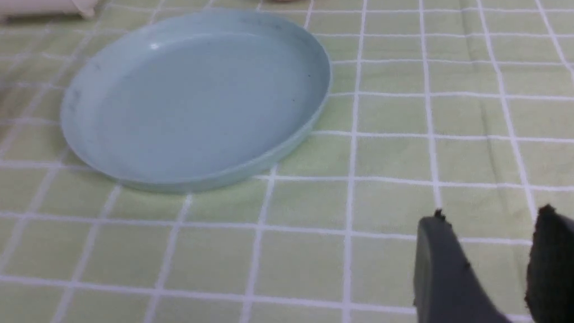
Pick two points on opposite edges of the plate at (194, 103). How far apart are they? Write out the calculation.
Physical size ≈ 18.2 cm
Edges: (63, 131), (331, 72)
Apparent size = √((331 − 63)² + (131 − 72)²) = 274 px
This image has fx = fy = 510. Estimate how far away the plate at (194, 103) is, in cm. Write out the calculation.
Distance from the camera = focal length × physical size / apparent size = 510 × 18.2 / 274 = 33.9 cm
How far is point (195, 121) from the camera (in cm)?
34.7
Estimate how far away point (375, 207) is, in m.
0.28
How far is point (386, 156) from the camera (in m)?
0.31
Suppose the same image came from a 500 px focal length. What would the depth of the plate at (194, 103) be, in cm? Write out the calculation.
Distance from the camera = focal length × physical size / apparent size = 500 × 18.2 / 274 = 33.2 cm
